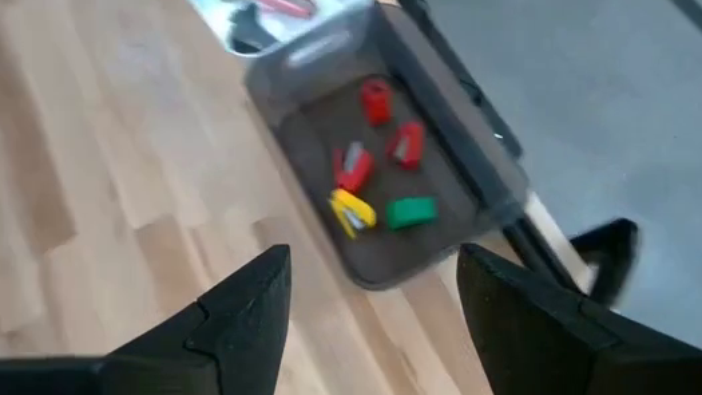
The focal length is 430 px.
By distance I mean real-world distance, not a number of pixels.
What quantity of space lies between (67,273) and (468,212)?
340mm

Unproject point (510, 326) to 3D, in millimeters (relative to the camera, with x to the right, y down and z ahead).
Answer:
(29, 24, 81)

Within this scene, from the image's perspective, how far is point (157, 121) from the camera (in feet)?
1.30

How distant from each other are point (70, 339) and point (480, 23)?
1.45 m

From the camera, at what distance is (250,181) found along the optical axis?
14.90 inches

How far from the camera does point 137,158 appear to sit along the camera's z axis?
0.39m

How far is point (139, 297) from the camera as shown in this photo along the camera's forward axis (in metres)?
0.35

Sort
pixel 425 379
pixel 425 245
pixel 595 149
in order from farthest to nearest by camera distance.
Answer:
pixel 595 149 > pixel 425 245 > pixel 425 379

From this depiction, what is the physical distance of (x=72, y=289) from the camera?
35.1 centimetres

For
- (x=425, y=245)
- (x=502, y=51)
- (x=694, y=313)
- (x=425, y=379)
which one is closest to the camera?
(x=425, y=379)

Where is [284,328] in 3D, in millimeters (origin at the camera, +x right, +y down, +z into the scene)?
(-15, 29, 97)

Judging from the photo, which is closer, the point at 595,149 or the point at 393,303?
the point at 393,303

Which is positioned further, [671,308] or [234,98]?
[671,308]

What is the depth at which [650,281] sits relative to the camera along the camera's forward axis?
117.0 cm

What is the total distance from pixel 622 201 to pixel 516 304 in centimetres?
137.4

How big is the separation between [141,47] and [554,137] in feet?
3.94

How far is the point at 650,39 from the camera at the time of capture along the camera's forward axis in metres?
1.40

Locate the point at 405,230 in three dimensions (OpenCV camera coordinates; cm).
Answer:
(4.5, 2.7, 36.1)

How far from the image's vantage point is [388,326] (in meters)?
0.34

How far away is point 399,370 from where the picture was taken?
0.33 m

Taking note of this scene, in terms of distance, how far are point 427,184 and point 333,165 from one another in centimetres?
8.2

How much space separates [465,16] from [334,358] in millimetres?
1386

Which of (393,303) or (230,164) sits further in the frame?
(230,164)
